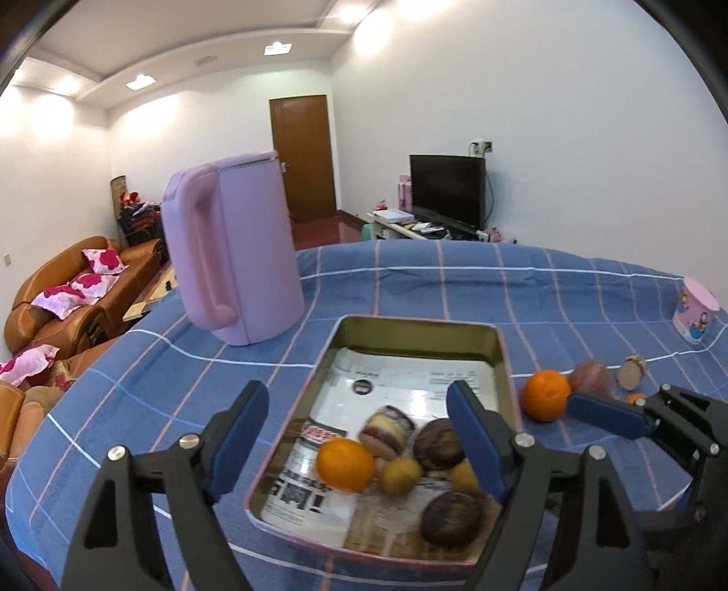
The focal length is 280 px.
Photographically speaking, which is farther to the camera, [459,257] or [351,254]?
[351,254]

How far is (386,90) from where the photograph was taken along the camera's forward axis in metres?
2.055

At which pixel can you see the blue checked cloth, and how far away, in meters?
(569, 291), 0.319 meters

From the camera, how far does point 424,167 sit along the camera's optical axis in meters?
1.734

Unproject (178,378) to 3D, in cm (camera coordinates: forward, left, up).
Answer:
(25.4, 19.5, -7.4)

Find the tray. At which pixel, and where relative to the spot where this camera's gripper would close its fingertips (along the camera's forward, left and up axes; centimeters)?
(412, 325), offset (12.1, -5.2, 2.1)

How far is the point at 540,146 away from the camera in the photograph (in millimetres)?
986

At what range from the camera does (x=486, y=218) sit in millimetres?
1529

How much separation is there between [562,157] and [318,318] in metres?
1.376

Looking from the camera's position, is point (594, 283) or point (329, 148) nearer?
point (594, 283)

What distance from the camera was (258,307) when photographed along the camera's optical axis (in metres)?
0.301

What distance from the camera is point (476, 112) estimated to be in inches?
50.23

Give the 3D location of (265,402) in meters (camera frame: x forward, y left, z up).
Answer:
(0.109, 0.039, -0.039)

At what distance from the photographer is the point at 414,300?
0.354 meters

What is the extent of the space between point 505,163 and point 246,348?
1.621 metres

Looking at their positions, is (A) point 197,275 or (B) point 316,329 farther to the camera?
(B) point 316,329

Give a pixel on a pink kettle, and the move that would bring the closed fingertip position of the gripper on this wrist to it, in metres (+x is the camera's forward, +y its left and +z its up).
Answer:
(232, 255), offset (0.130, 0.126, 0.092)

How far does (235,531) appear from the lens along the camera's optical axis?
0.126m

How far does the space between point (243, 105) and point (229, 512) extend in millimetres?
4408

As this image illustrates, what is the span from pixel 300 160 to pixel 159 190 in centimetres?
214.6

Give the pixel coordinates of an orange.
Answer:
(345, 464)
